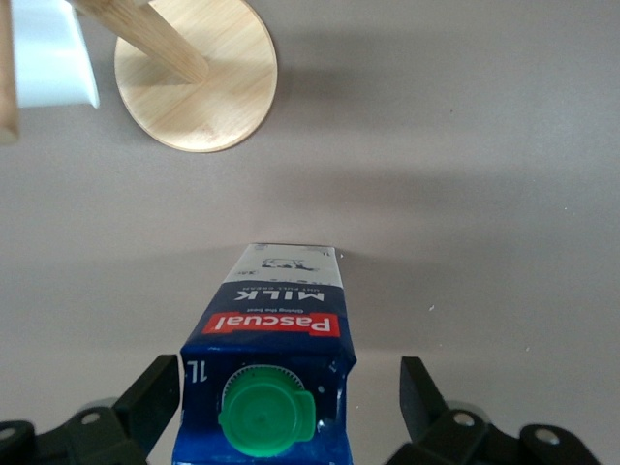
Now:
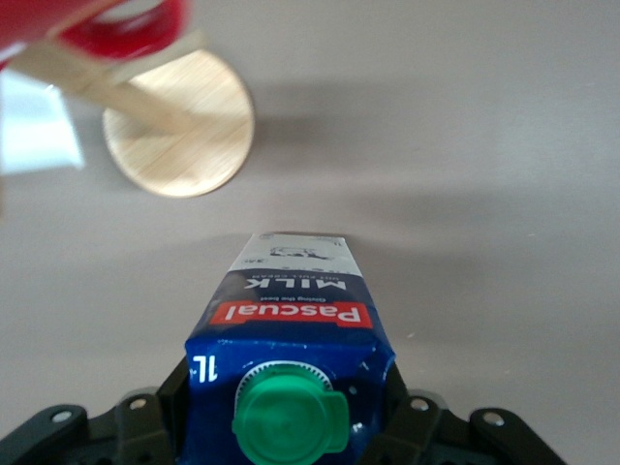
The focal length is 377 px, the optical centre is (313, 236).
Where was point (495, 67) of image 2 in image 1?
[544, 22]
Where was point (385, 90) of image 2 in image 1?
[421, 44]
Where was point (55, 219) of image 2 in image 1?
[62, 171]
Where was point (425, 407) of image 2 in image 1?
on the gripper
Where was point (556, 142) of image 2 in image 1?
[603, 110]
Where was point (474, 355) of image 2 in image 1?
[494, 331]
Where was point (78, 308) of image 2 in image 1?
[86, 266]
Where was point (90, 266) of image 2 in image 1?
[99, 223]
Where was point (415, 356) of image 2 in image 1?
[433, 330]
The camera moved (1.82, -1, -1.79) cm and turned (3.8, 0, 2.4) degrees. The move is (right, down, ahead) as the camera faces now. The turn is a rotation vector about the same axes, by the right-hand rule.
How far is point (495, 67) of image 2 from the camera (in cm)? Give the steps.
Match in image 1: (544, 22)
Lens distortion: small
Without the rotation = (544, 22) rotated by (-3.8, 0, -2.4) degrees = (528, 45)
Parallax in x = 528 - 495 = 33 px
Pixels from centre = 528 - 313 = 215 px
Depth = (focal length * move right - pixels from centre * move ahead) / parallax = (377 * 1.82 - 215 * (-1.79)) / 33 = (686.14 - (-384.85)) / 33 = 1070.99 / 33 = 32.5 cm
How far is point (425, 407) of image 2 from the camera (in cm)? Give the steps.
Match in image 1: it moves with the camera, so can't triangulate
Depth ~ 10.9 cm
